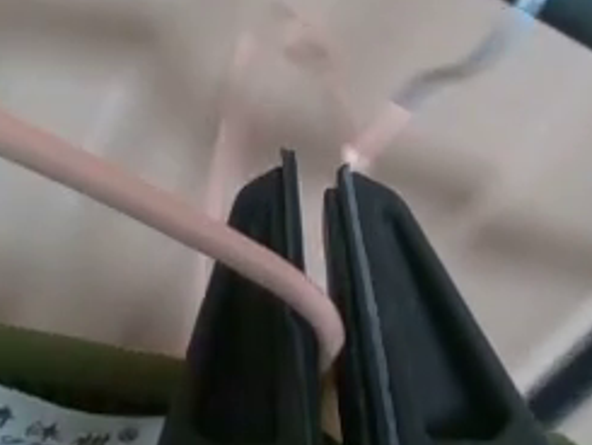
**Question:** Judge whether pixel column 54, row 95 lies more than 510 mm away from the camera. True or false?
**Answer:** false

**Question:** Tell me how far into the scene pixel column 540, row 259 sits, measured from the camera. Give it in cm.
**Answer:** 57.5 cm

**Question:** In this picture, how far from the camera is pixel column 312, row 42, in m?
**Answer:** 0.406 m

